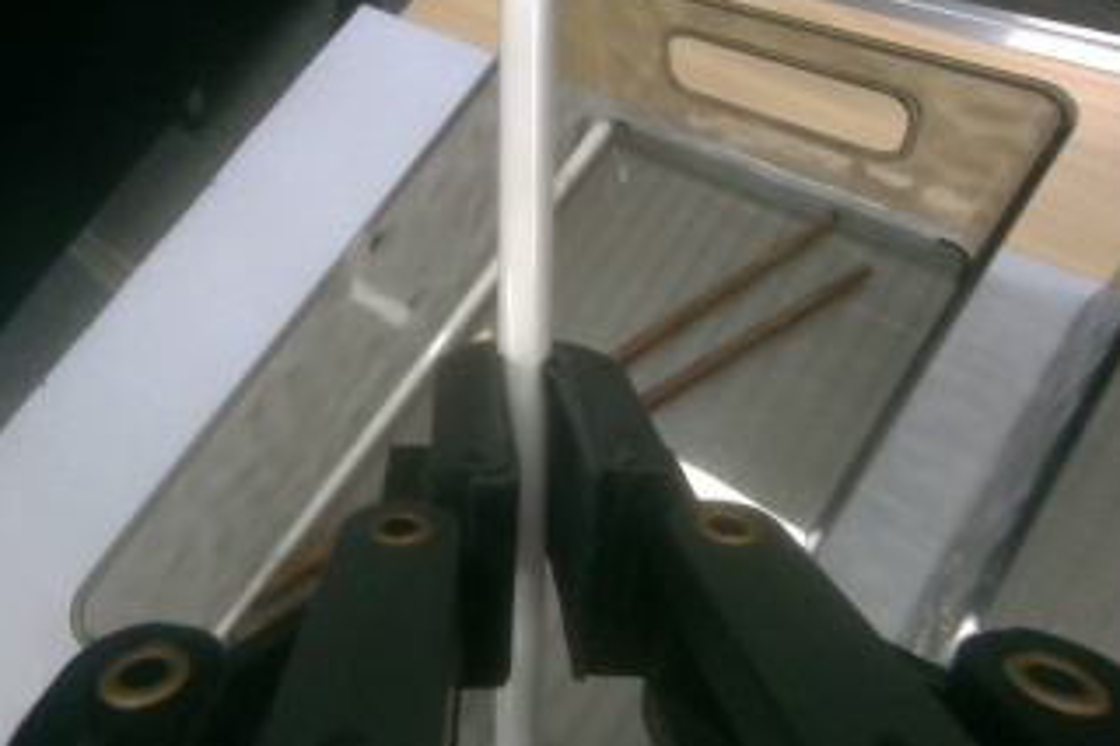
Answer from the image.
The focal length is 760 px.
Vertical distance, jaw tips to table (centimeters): 15.6
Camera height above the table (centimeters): 25.6
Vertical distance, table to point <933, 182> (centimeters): 3.0
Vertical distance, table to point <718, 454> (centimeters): 0.0
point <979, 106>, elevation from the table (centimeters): 6.5
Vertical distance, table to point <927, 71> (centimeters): 7.2
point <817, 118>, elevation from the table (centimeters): 4.1
